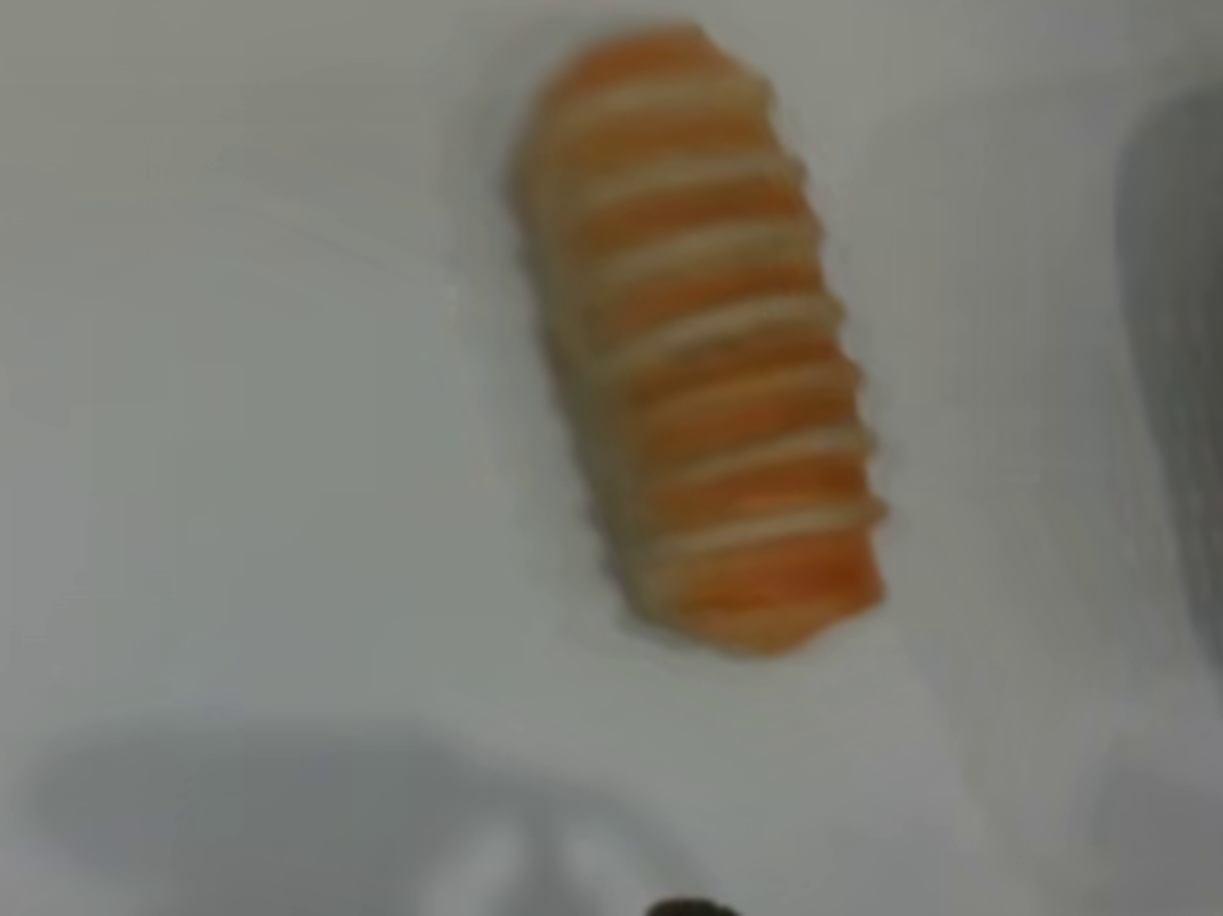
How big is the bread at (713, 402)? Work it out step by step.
Physical size ≈ 14.8 cm
Endpoints: (613, 35), (781, 651)
Apparent size = √((781 − 613)² + (651 − 35)²) = 638 px
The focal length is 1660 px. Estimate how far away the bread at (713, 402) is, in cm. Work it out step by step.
Distance from the camera = focal length × physical size / apparent size = 1660 × 14.8 / 638 = 38.5 cm
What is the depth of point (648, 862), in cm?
38.8
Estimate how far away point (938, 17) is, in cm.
42.7
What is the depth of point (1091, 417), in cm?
41.4
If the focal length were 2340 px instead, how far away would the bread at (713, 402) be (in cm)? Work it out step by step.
Distance from the camera = focal length × physical size / apparent size = 2340 × 14.8 / 638 = 54.3 cm
